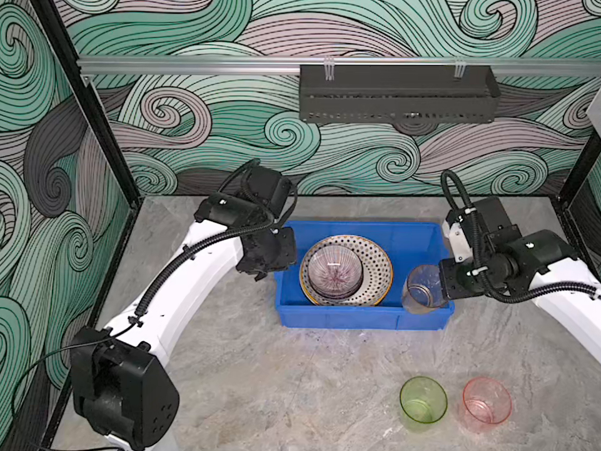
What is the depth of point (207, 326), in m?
0.990
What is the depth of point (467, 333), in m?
0.975
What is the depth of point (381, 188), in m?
1.261
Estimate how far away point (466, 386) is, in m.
0.810
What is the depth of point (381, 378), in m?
0.911
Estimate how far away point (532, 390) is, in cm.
89.8
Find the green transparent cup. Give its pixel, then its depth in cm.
(424, 400), 86.9 cm
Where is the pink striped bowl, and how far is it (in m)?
(335, 270), 0.988 m
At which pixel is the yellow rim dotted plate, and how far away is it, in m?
(377, 264), 1.037 m
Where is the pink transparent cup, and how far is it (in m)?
(486, 405), 0.865 m
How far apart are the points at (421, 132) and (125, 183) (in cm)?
78.2
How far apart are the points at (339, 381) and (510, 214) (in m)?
0.645
